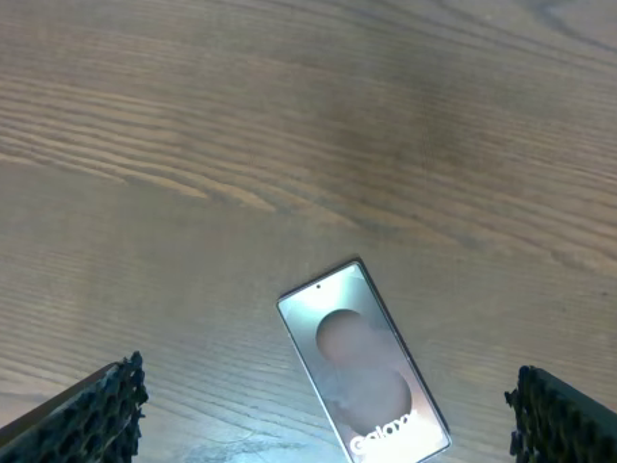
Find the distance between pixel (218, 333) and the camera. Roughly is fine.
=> I'd say 37 cm.
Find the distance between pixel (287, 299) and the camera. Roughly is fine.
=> I'd say 36 cm.
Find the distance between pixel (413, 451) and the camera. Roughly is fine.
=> I'd say 34 cm.
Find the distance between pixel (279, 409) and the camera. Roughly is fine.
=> I'd say 35 cm.
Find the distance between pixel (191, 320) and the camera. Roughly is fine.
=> I'd say 37 cm.
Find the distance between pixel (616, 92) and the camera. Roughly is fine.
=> I'd say 39 cm.
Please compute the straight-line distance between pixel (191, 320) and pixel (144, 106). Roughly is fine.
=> About 20 cm.
